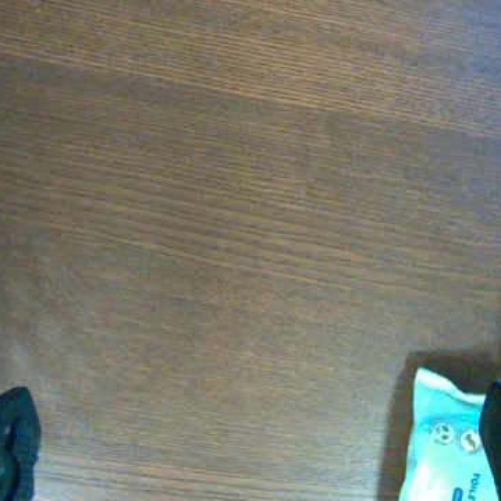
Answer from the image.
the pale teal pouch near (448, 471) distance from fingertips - 227 millimetres.
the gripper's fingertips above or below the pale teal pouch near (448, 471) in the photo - Above.
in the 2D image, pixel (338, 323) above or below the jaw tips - Above.
